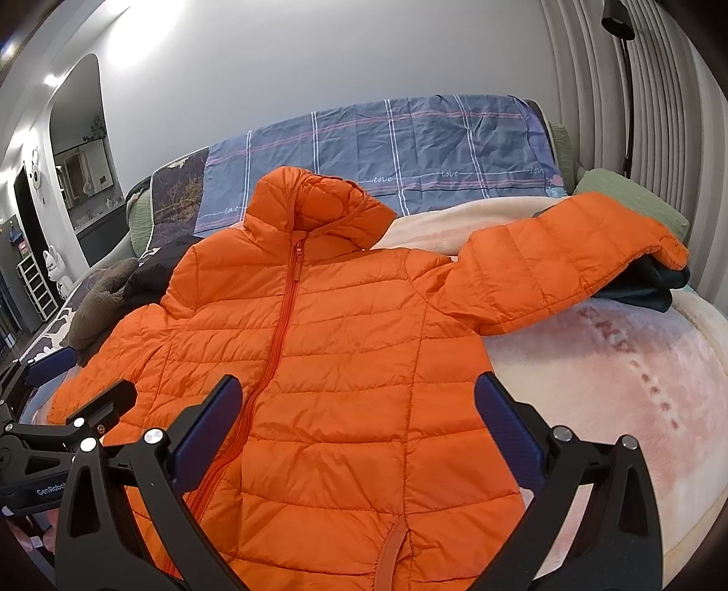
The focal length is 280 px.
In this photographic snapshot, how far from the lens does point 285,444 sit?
19.7cm

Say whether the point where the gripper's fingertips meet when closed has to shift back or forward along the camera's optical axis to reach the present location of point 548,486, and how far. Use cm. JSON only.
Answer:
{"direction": "back", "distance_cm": 8.5}

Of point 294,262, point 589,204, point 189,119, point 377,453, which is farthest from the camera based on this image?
point 189,119

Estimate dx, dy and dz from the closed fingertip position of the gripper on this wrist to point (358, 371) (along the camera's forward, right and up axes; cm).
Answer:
(12.7, -0.3, -3.5)

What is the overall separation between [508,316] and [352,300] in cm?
19.0

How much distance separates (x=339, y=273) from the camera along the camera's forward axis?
0.404 meters

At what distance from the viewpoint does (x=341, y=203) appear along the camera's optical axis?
428 mm

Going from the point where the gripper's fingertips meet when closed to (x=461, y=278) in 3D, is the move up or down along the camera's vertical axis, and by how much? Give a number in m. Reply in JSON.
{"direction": "up", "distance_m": 0.055}

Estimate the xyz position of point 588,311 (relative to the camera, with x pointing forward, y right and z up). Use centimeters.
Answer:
(26.2, 28.5, -2.0)

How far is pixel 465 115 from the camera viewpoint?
0.905 metres

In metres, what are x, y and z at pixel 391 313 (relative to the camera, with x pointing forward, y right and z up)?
(0.318, 0.036, -0.021)

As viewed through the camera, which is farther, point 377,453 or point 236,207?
point 236,207

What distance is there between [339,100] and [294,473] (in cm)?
133.6

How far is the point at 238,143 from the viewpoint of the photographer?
1051mm

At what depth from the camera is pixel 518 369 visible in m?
0.230

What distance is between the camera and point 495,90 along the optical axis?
3.107 ft

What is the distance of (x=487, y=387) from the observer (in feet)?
0.325

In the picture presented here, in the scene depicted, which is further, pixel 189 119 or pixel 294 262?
pixel 189 119

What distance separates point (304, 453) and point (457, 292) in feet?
0.725

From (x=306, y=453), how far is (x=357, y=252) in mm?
326

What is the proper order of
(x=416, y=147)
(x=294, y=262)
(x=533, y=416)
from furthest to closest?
1. (x=416, y=147)
2. (x=294, y=262)
3. (x=533, y=416)

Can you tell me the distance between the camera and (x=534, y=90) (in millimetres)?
910

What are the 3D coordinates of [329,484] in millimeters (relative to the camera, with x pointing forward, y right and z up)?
(164, -22, -135)

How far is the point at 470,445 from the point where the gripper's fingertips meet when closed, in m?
0.107

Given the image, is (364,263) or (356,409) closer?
(356,409)

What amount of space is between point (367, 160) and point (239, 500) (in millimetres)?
1072

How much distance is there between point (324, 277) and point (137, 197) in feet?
5.008
